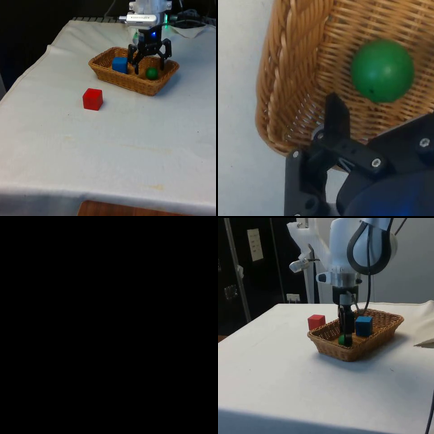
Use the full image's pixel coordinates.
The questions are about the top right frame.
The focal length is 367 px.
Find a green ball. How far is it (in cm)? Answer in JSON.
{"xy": [383, 70], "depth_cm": 24.8}
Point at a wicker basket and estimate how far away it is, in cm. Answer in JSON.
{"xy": [294, 60], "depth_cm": 24.3}
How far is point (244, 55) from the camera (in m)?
0.29
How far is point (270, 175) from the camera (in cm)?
37.8
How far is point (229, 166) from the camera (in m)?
0.37
